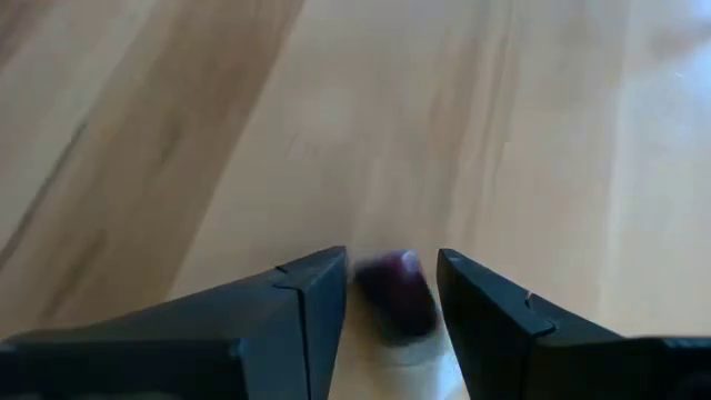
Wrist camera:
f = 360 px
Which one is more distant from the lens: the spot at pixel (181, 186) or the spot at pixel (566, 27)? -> the spot at pixel (566, 27)
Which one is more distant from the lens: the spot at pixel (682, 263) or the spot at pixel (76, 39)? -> the spot at pixel (682, 263)
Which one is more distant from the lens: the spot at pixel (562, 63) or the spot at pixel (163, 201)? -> the spot at pixel (562, 63)
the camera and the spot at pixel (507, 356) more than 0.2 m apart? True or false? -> false
